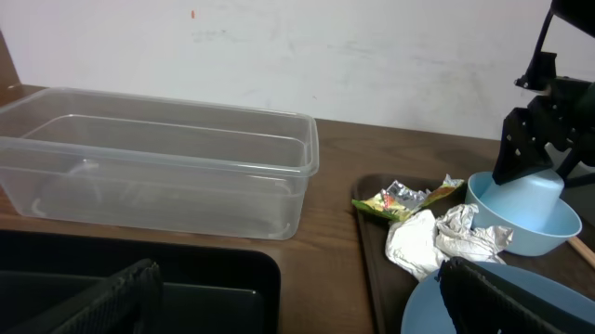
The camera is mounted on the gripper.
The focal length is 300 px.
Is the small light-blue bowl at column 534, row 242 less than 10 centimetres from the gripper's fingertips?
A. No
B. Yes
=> A.
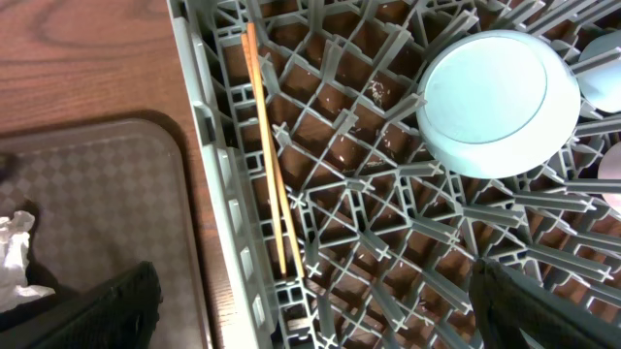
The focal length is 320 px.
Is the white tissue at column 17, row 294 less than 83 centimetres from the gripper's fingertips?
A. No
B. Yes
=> B.
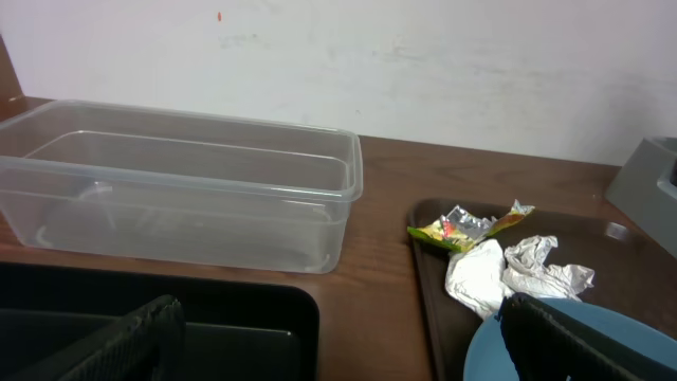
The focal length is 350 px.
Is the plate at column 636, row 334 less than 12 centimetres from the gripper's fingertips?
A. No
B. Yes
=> A.
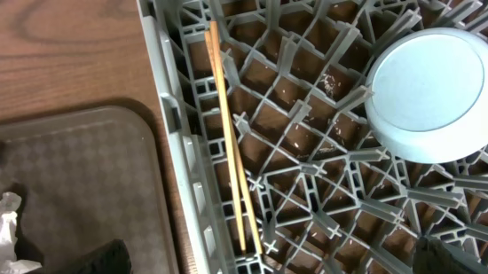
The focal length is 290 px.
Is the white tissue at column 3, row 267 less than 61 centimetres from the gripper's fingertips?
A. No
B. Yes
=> B.
